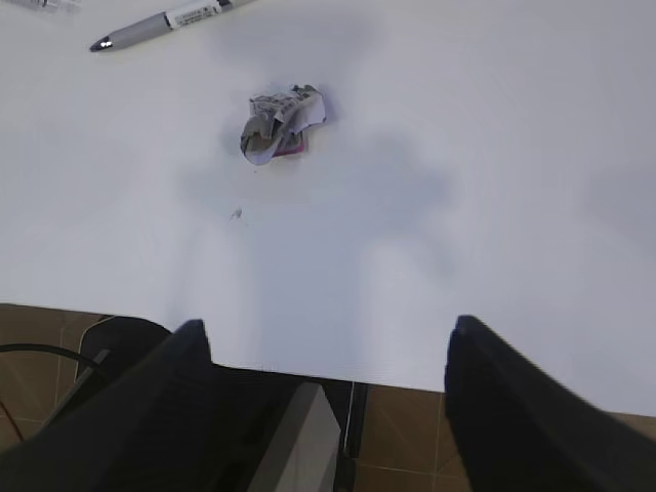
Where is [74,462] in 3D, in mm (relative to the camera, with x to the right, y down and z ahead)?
(-33, 30, 65)

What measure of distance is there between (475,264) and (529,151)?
76 mm

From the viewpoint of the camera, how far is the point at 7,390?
3.701 ft

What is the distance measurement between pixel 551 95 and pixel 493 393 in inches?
10.27

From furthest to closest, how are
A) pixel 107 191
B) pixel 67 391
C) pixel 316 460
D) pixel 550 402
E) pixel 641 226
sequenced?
pixel 67 391
pixel 316 460
pixel 107 191
pixel 641 226
pixel 550 402

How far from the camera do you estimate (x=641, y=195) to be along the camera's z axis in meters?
0.298

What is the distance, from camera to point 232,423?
70.6 cm

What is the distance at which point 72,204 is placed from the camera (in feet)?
1.095

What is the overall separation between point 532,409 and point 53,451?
0.069 meters

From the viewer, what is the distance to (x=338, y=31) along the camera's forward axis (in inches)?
12.54

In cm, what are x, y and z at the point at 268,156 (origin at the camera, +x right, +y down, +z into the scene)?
(-3.7, -4.2, 29.8)

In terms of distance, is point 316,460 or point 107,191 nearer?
point 107,191

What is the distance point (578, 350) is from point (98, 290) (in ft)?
0.987

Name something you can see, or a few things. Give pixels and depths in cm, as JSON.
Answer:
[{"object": "paper ball", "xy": [279, 123], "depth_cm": 29.3}, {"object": "grey pen", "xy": [165, 23], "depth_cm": 32.1}]

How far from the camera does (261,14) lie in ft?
1.062

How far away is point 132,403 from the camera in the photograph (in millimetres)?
81

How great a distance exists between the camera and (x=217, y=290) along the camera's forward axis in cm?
32.3
